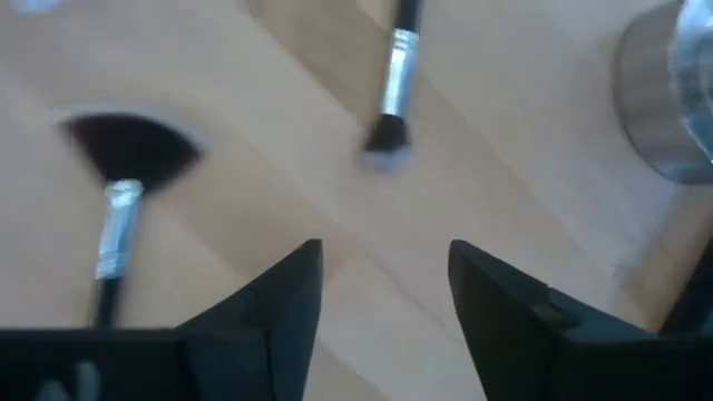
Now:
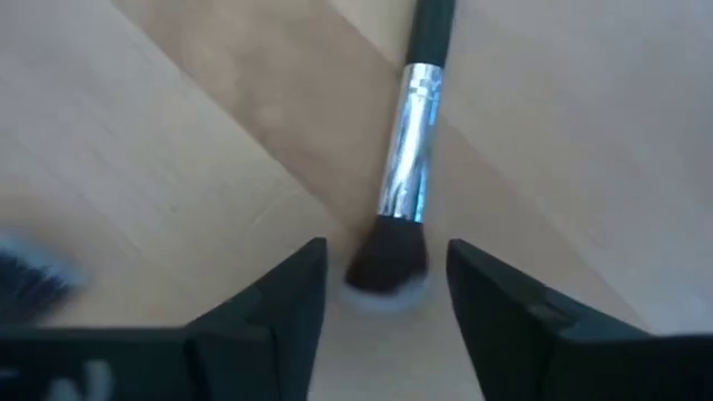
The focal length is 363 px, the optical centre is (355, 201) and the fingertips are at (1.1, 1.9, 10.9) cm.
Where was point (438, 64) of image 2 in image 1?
[414, 31]
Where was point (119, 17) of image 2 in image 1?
out of view
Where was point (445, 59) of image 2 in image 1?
[419, 29]
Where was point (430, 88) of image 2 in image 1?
[410, 45]
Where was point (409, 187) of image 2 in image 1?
[397, 98]
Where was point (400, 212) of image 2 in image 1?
[393, 111]
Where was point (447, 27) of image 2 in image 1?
[419, 11]
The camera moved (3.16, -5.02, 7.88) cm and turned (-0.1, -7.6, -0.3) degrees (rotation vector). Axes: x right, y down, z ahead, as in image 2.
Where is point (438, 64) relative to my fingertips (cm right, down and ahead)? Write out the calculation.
Match in image 1: (414, 31)
Lens distortion: small
With the camera's turn undone = (414, 31) rotated by (0.1, 7.6, 0.3) degrees = (466, 25)
Shift in y = 25 − 64 = -39 px
Pixels from centre = 25 − 201 = -176 px
Depth = (focal length × move down − pixels from centre × move ahead) ÷ shift = (363 × (-5.02) − (-176) × 7.88) ÷ (-39) = (-1822.26 − (-1386.88)) ÷ (-39) = -435.38 ÷ (-39) = 11.2 cm
Right of the camera = (x − centre x) × depth ÷ focal length = (438 − 355) × 11.2 ÷ 363 = 2.6 cm
Down from the camera = (y − centre y) × depth ÷ focal length = (64 − 201) × 11.2 ÷ 363 = -4.2 cm
From the fingertips = (right, down, depth) − fingertips = (2.6, -4.2, 11.2) − (1.1, 1.9, 10.9) = (1.5, -6.1, 0.3) cm
Would the fingertips close on that exact spot? no
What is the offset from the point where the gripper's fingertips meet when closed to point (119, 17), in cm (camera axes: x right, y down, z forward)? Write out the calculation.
Match in image 1: out of view, so can't triangulate
Depth by eye ≈ 10.7 cm
Right of the camera ≈ -7.1 cm
Down from the camera ≈ -5.5 cm
From the fingertips = (right, down, depth) − fingertips = (-7.1, -5.5, 10.7) − (1.1, 1.9, 10.9) = (-8.2, -7.4, -0.2) cm
Would the fingertips close on that exact spot? no
